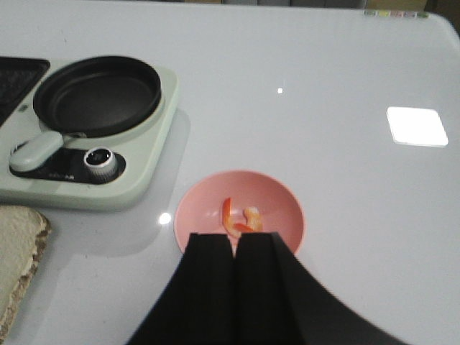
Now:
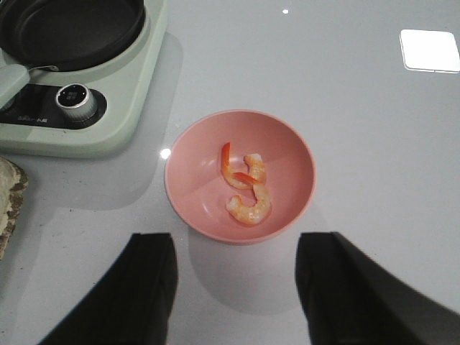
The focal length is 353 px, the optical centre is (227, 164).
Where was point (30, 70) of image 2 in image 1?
[63, 136]
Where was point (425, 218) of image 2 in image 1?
[406, 267]
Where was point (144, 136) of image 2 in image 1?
[155, 193]
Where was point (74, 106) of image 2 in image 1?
[99, 166]
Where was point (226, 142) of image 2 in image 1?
[227, 197]
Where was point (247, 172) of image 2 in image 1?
[246, 223]
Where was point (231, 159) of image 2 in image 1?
[231, 212]
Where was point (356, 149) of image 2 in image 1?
[342, 206]
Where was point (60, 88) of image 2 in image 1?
[86, 151]
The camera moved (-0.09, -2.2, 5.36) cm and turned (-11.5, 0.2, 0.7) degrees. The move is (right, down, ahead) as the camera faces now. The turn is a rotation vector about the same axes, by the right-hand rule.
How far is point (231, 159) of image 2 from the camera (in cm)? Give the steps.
Same point in image 1: (231, 212)
Lens distortion: small
With the camera's turn undone = (231, 212) rotated by (11.5, -0.2, -0.7) degrees = (230, 141)
Disparity in y = 141 − 159 = -18 px
Pixels from centre = 141 − 164 = -23 px
Depth = (focal length × move down − pixels from centre × move ahead) / disparity = (353 × (-2.2) − (-23) × 5.36) / (-18) = (-776.6 − (-123.28)) / (-18) = -653.32 / (-18) = 36.3 cm
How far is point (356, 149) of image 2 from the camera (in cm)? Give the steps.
Same point in image 1: (342, 206)
Lens distortion: small
With the camera's turn undone = (342, 206) rotated by (11.5, -0.2, -0.7) degrees = (340, 133)
Disparity in x = 340 − 356 = -16 px
Pixels from centre = 340 − 227 = 113 px
Depth = (focal length × move right − pixels from centre × move ahead) / disparity = (353 × (-0.09) − 113 × 5.36) / (-16) = (-31.77 − 605.68) / (-16) = -637.45 / (-16) = 39.8 cm
